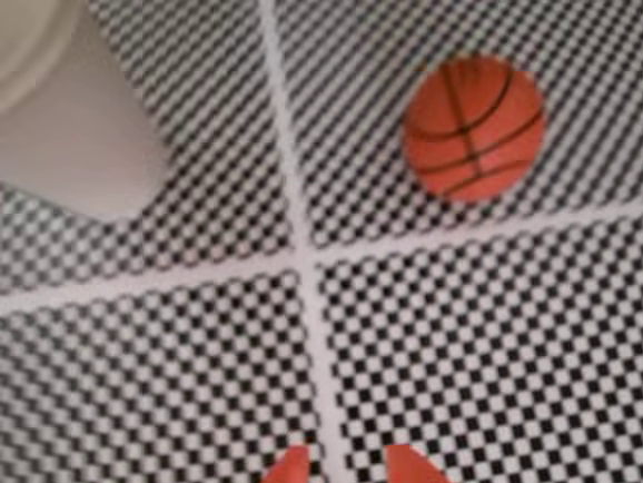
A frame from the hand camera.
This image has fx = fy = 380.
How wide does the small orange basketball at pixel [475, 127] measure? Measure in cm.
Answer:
5cm
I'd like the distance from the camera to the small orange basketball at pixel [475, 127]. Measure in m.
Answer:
0.14m
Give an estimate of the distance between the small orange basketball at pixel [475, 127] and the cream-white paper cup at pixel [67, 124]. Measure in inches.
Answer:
5in
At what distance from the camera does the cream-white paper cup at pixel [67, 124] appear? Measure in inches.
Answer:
5in
